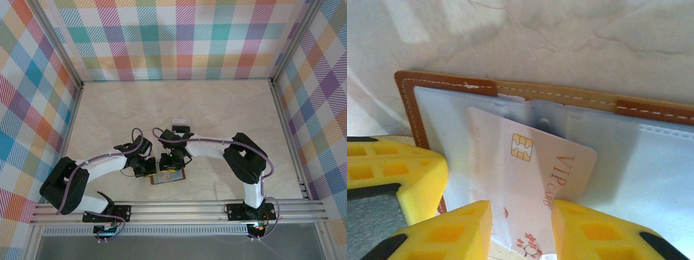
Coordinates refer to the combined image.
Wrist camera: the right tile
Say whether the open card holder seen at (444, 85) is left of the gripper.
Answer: yes
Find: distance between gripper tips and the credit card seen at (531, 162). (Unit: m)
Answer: 0.023 m
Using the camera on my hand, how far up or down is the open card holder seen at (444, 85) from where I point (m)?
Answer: up: 0.049 m
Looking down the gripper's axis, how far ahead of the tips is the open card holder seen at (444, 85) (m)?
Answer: 0.025 m
